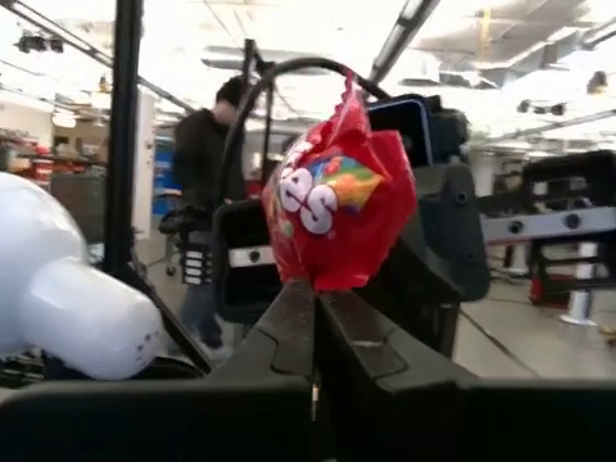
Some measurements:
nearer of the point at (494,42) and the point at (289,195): The point at (289,195)
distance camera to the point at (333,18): 4.59 m
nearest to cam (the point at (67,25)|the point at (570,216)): The point at (570,216)
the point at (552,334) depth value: 4.14 m
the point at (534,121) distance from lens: 5.14 m
